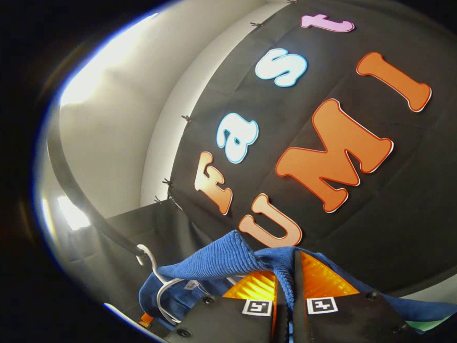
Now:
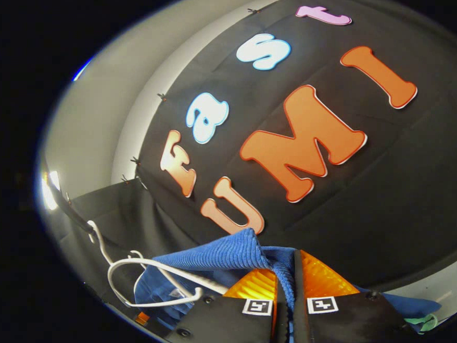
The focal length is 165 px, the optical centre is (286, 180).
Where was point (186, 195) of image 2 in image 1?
[223, 213]
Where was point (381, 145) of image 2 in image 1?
[407, 149]
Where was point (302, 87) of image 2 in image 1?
[327, 101]
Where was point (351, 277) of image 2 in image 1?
[387, 279]
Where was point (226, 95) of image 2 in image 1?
[253, 114]
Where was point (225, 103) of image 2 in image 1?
[254, 123]
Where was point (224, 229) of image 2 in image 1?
[263, 242]
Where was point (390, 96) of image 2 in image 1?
[408, 100]
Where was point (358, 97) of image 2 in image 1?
[380, 105]
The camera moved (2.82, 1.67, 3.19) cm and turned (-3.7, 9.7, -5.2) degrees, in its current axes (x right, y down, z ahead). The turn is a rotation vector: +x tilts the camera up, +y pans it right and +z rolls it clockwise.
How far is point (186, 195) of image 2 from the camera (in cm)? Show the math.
Match in image 1: (223, 213)
Lens distortion: too large to triangulate
Depth by eye ≈ 74.3 cm
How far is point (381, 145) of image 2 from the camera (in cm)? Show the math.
Match in image 1: (407, 149)
Lens distortion: too large to triangulate
Depth by eye ≈ 45.5 cm
